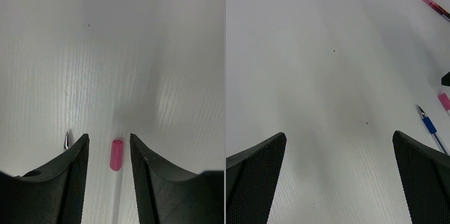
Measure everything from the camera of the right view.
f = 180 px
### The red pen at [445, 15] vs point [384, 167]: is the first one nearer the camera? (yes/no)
no

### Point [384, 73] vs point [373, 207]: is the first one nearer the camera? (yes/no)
no

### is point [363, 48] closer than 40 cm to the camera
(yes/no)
yes

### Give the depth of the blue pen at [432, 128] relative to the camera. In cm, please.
30

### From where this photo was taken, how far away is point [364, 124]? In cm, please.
30

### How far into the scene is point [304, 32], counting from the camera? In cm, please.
32

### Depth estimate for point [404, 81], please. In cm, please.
33

